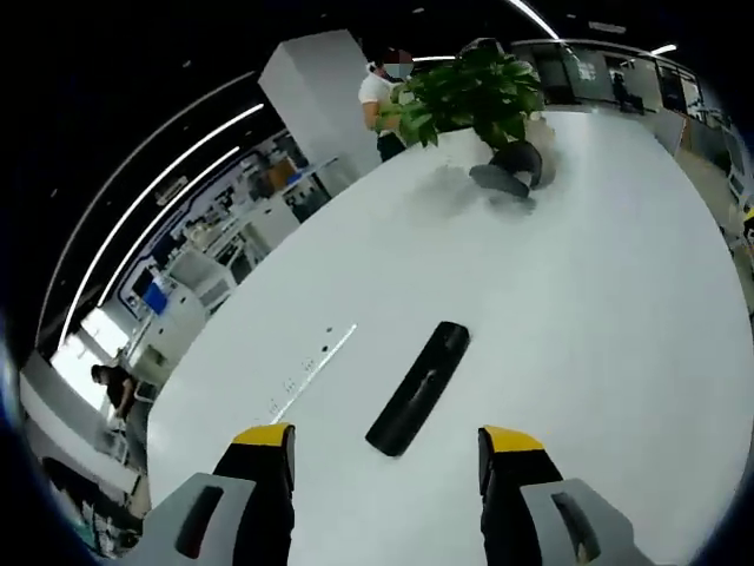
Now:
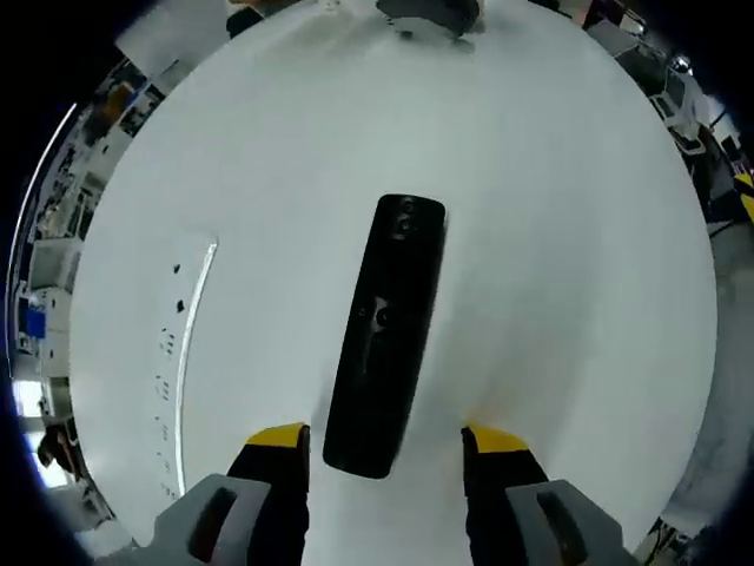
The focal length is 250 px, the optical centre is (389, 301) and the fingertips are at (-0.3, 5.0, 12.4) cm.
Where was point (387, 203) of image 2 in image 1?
[440, 323]
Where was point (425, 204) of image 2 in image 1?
[458, 326]
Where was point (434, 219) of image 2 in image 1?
[460, 335]
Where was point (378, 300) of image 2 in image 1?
[430, 370]
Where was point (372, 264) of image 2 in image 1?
[425, 356]
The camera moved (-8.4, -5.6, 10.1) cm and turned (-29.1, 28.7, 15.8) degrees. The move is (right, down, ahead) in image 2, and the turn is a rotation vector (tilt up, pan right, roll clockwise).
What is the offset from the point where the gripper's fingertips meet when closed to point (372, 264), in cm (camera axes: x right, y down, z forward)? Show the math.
Same point in image 1: (425, 356)
Lens distortion: small
Corrected for the turn = (425, 356) rotated by (29.1, -28.7, -15.8) degrees = (289, 230)
Disparity in x = 289 − 372 = -83 px
Pixels from centre = 289 − 389 = -100 px
Depth = (focal length × move right − pixels from centre × move ahead) ÷ disparity = (250 × (-8.4) − (-100) × 10.1) ÷ (-83) = (-2100 − (-1010)) ÷ (-83) = -1090 ÷ (-83) = 13.1 cm
Right of the camera = (x − centre x) × depth ÷ focal length = (372 − 389) × 13.1 ÷ 250 = -0.9 cm
Down from the camera = (y − centre y) × depth ÷ focal length = (264 − 301) × 13.1 ÷ 250 = -1.9 cm
From the fingertips = (right, down, depth) − fingertips = (-0.9, -1.9, 13.1) − (-0.3, 5.0, 12.4) = (-0.6, -6.9, 0.7) cm
Between the fingers? no
